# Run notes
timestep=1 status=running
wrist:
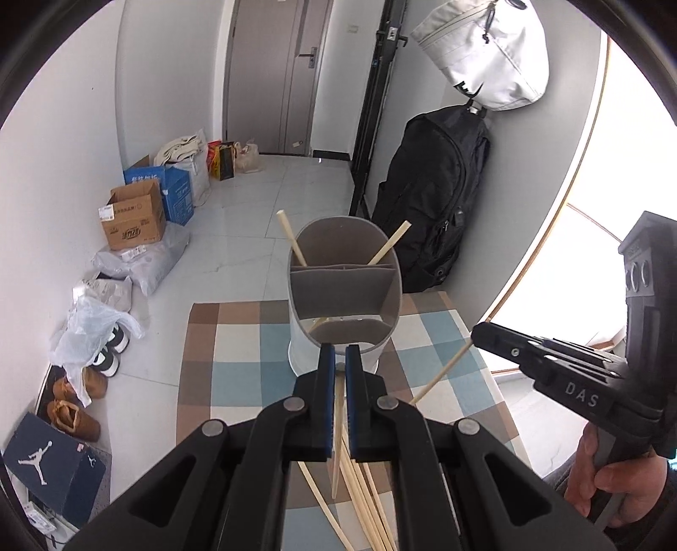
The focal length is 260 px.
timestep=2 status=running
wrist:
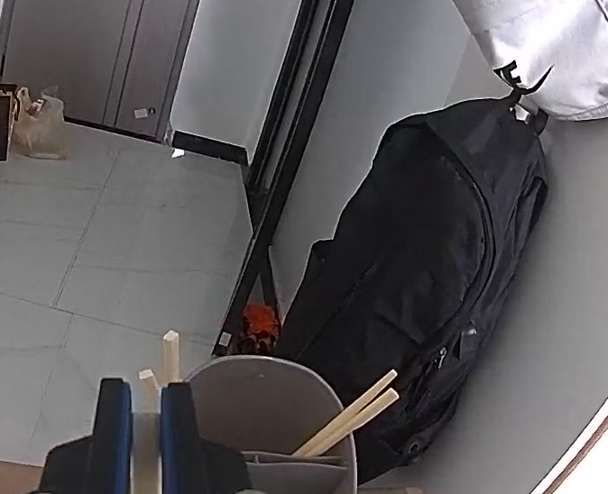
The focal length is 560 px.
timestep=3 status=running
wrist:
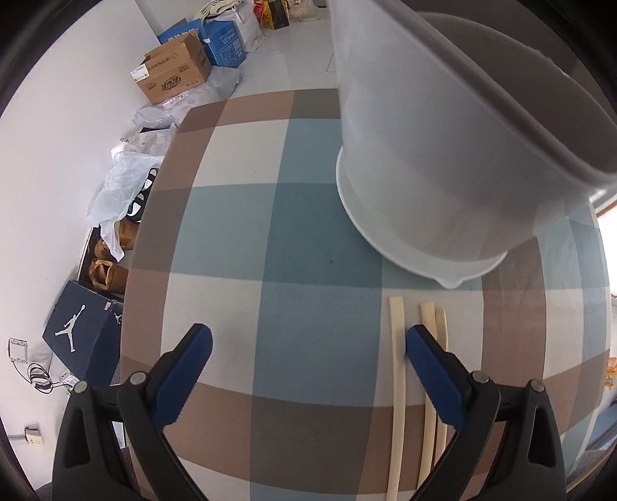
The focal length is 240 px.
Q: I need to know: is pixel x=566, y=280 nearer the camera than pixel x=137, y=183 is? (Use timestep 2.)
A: Yes.
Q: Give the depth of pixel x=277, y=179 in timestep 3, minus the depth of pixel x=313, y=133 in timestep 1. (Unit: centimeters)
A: -198.2 cm.
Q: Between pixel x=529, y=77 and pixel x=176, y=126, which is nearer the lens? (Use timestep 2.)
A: Pixel x=529, y=77.
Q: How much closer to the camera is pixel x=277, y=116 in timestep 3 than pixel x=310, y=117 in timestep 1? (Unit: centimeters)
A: 184.4 cm.
